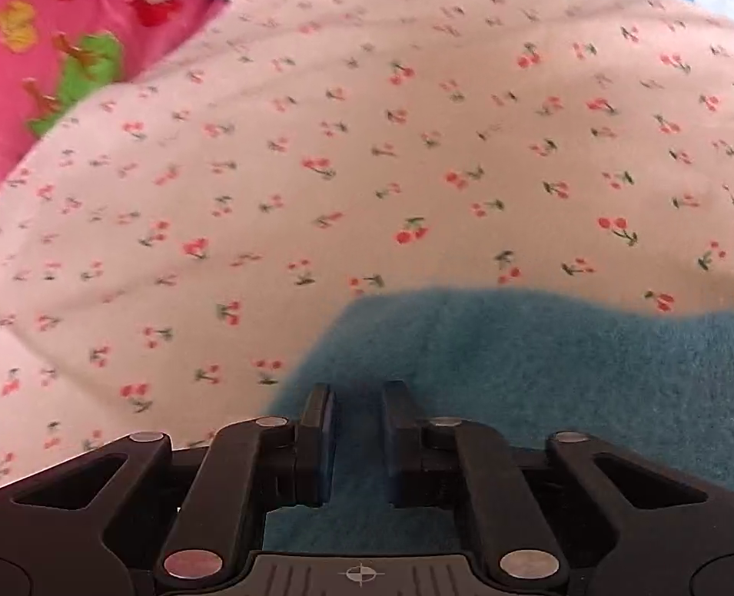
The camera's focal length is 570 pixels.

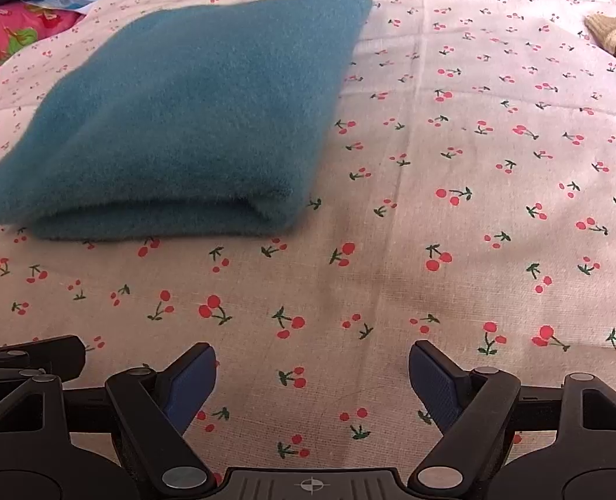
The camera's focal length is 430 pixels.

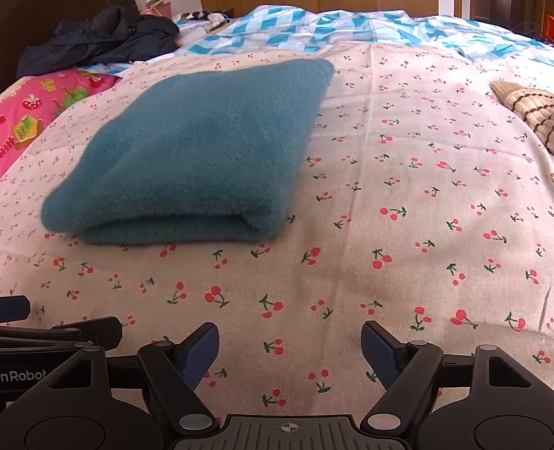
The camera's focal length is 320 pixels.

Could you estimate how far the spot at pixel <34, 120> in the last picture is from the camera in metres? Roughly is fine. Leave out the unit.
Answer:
0.48
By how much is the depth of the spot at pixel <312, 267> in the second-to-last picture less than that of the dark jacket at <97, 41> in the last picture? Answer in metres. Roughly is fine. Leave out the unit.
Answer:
0.42
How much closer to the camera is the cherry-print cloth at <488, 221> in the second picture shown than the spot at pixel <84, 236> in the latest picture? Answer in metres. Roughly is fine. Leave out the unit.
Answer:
0.04
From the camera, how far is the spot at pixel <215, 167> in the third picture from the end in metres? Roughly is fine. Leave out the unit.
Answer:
0.31
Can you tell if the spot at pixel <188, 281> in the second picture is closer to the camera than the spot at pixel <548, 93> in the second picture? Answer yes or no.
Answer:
yes
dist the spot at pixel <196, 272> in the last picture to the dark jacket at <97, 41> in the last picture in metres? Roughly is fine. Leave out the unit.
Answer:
0.77
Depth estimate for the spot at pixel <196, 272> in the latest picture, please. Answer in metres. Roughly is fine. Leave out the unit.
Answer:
0.21
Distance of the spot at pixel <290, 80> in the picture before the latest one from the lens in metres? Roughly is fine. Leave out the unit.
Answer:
0.22
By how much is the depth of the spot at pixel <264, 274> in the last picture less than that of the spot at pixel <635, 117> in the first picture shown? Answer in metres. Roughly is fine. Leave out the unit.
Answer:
0.06
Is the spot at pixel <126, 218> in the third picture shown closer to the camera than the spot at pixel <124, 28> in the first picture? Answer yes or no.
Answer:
yes
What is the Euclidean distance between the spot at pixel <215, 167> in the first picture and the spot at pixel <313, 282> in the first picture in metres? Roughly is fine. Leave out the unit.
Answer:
0.11
